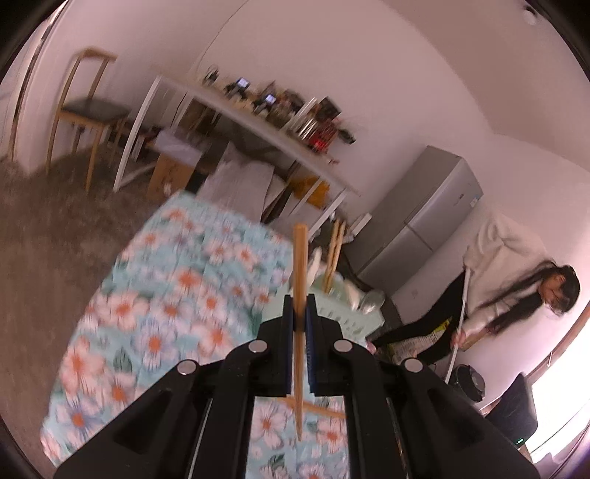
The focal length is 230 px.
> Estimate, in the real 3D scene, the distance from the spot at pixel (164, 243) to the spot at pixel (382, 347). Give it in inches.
~63.3 inches
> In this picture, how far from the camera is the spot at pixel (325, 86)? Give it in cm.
~168.7 centimetres
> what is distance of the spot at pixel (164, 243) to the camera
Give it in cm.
~35.2 centimetres
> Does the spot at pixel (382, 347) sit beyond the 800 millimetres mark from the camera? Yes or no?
yes
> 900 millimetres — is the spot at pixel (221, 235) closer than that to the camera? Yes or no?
yes
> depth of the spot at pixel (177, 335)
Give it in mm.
~247 millimetres
